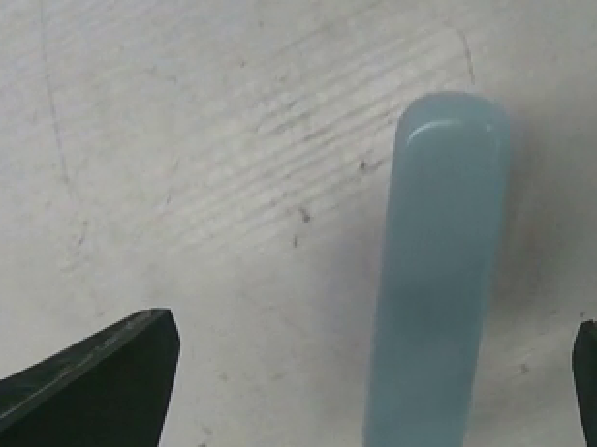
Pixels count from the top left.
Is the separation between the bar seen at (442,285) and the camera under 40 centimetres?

Yes

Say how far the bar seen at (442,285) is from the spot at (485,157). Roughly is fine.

3 centimetres

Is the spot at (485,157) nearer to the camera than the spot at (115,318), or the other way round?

The spot at (485,157)

